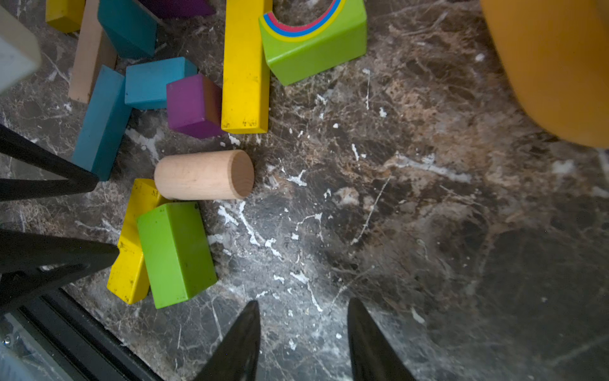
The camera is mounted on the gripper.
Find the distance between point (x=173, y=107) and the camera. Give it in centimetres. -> Around 14.1 centimetres.
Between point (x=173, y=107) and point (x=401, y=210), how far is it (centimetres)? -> Around 15.8 centimetres, point to point.
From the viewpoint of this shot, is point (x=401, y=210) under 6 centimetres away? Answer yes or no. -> No.
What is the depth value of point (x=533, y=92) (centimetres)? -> Close to 9.5 centimetres.
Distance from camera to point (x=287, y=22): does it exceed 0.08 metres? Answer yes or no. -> Yes.
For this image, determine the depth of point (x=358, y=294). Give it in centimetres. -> It's about 13.5 centimetres away.
